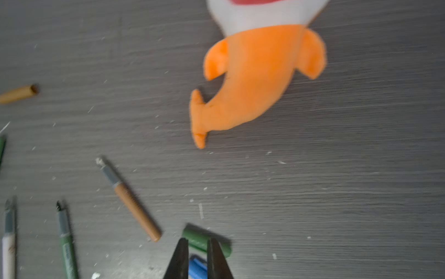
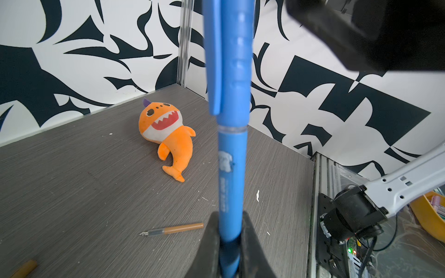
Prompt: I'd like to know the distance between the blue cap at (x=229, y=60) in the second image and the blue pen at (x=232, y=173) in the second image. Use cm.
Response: ~3.9 centimeters

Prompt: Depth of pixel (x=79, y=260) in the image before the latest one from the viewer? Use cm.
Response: ~21.4 centimeters

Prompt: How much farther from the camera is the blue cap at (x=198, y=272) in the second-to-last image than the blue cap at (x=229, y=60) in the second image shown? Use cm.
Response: 15.6 centimeters

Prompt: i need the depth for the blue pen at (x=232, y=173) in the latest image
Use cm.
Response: ~6.2 centimeters

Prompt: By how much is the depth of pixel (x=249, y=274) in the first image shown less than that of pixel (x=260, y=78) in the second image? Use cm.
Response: 43.0 centimeters

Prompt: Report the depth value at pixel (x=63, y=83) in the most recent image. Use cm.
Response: ~42.8 centimeters

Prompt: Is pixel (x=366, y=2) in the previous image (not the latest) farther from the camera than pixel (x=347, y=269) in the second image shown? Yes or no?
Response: No

